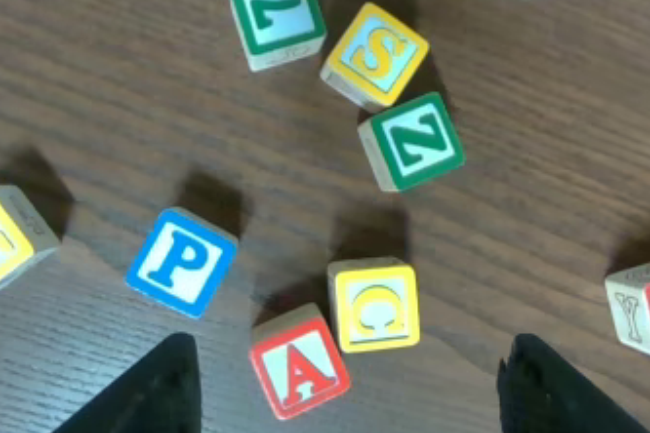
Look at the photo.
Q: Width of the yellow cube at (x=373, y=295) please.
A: 31mm
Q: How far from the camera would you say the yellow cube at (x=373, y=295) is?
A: 234mm
